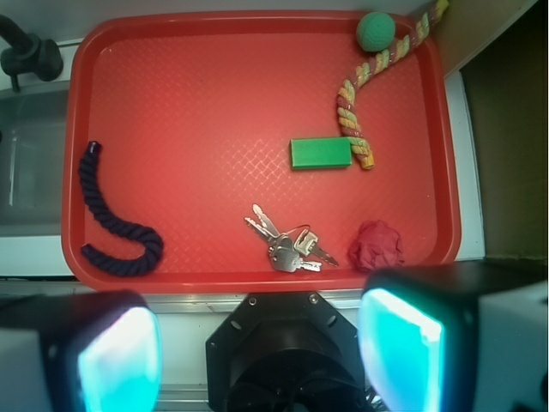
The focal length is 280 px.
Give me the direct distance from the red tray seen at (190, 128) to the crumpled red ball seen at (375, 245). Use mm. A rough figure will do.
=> 224 mm
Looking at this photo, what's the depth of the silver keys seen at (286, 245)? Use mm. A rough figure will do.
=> 284 mm
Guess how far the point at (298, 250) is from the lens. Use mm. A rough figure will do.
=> 282 mm
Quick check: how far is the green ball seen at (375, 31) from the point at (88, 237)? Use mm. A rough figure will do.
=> 371 mm
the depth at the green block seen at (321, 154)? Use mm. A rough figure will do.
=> 293 mm
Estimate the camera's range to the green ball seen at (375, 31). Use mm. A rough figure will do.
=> 286 mm
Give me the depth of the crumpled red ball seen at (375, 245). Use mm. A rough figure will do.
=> 261 mm
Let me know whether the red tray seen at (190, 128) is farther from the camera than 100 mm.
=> yes
